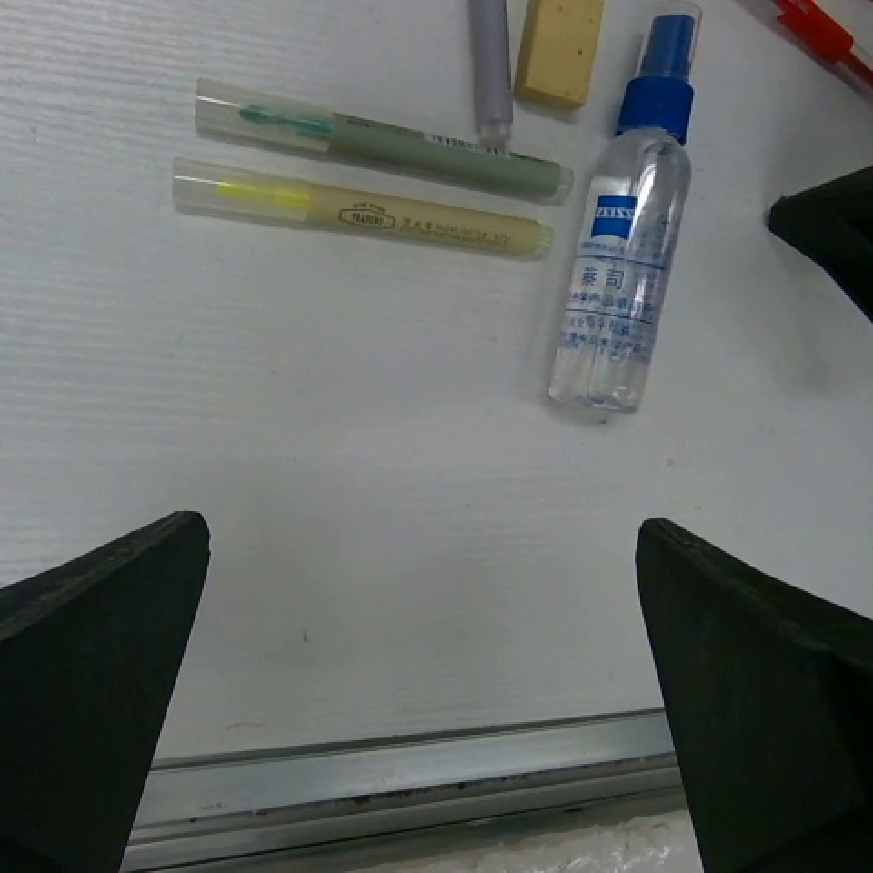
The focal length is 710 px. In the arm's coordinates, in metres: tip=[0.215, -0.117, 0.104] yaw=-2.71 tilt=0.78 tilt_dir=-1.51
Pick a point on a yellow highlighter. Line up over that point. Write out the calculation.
Yellow highlighter: pixel (362, 210)
Spot straight below the gripper: (331, 455)
Error right in the picture ≈ 0.009 m
Error up in the picture ≈ 0.076 m
Picture right, in the arm's axes = (cos(yaw), sin(yaw)) = (cos(-2.71), sin(-2.71)) = (-0.908, -0.418)
Picture up, in the arm's axes = (-sin(yaw), cos(yaw)) = (0.418, -0.908)
Move = error right × picture right + error up × picture up = 0.009 × (-0.908, -0.418) + 0.076 × (0.418, -0.908) = (0.024, -0.073) m
Goal = tip + move = (0.215, -0.117) + (0.024, -0.073) = (0.239, -0.190) m
Length of the move = √(0.024² + (-0.073)²) = 0.077 m
Lined up before moving (within 0.02 m)? 0.077 ≥ 0.02, so no
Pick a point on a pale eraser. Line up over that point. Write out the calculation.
Pale eraser: pixel (561, 51)
Spot straight below the gripper: (331, 455)
Error right in the picture ≈ 0.071 m
Error up in the picture ≈ 0.127 m
Picture right, in the arm's axes = (cos(yaw), sin(yaw)) = (cos(-2.71), sin(-2.71)) = (-0.908, -0.418)
Picture up, in the arm's axes = (-sin(yaw), cos(yaw)) = (0.418, -0.908)
Move = error right × picture right + error up × picture up = 0.071 × (-0.908, -0.418) + 0.127 × (0.418, -0.908) = (-0.011, -0.145) m
Goal = tip + move = (0.215, -0.117) + (-0.011, -0.145) = (0.204, -0.262) m
Length of the move = √((-0.011)² + (-0.145)²) = 0.145 m
Lined up before moving (within 0.02 m)? 0.145 ≥ 0.02, so no
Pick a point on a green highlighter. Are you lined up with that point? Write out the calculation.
Green highlighter: pixel (379, 150)
Spot straight below the gripper: (331, 455)
Error right in the picture ≈ 0.014 m
Error up in the picture ≈ 0.094 m
Picture right, in the arm's axes = (cos(yaw), sin(yaw)) = (cos(-2.71), sin(-2.71)) = (-0.908, -0.418)
Picture up, in the arm's axes = (-sin(yaw), cos(yaw)) = (0.418, -0.908)
Move = error right × picture right + error up × picture up = 0.014 × (-0.908, -0.418) + 0.094 × (0.418, -0.908) = (0.027, -0.091) m
Goal = tip + move = (0.215, -0.117) + (0.027, -0.091) = (0.242, -0.208) m
Length of the move = √(0.027² + (-0.091)²) = 0.095 m
Lined up (within 0.02 m)? 0.095 ≥ 0.02, so no
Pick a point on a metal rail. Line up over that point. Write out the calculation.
Metal rail: pixel (415, 773)
Spot straight below the gripper: (331, 455)
Error right in the picture ≈ 0.030 m
Error up in the picture ≈ -0.127 m
Picture right, in the arm's axes = (cos(yaw), sin(yaw)) = (cos(-2.71), sin(-2.71)) = (-0.908, -0.418)
Picture up, in the arm's axes = (-sin(yaw), cos(yaw)) = (0.418, -0.908)
Move = error right × picture right + error up × picture up = 0.030 × (-0.908, -0.418) + (-0.127) × (0.418, -0.908) = (-0.080, 0.103) m
Goal = tip + move = (0.215, -0.117) + (-0.080, 0.103) = (0.135, -0.014) m
Length of the move = √((-0.080)² + 0.103²) = 0.130 m
Lined up before moving (within 0.02 m)? 0.130 ≥ 0.02, so no
